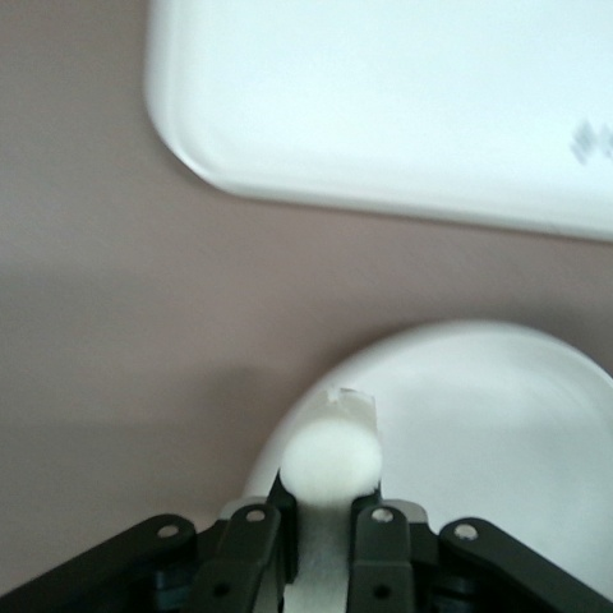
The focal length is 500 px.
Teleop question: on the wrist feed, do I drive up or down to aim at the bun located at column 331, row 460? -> up
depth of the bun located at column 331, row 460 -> about 0.12 meters
